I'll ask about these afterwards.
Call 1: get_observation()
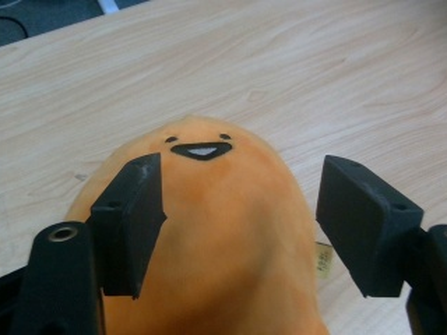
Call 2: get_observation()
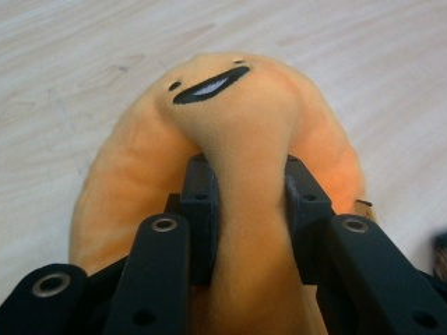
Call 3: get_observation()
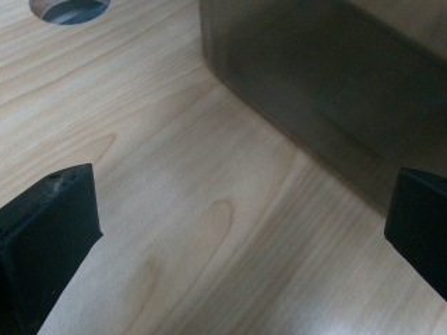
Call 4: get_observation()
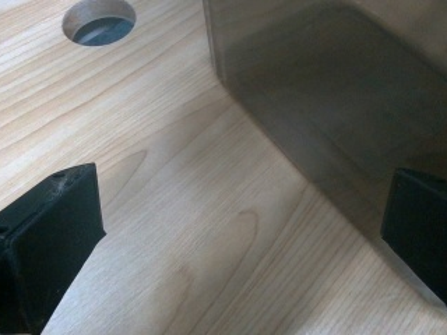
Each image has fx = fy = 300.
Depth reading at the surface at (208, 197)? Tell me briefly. 15.3 cm or so.
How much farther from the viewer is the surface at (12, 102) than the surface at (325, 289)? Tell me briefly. 3.6 cm.
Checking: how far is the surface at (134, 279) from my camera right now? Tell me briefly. 13.4 cm.
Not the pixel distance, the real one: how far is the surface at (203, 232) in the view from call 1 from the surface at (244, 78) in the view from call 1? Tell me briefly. Roughly 18.2 cm in a straight line.
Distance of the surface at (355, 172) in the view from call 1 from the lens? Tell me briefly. Close to 9.3 cm.
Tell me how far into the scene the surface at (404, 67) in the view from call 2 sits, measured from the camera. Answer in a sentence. It's about 25.2 cm away.
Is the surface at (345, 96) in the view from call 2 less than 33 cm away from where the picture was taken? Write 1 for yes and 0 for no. 1
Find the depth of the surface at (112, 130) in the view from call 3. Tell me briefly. 15.1 cm.
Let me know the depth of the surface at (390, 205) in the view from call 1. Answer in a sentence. It's 7.5 cm away.
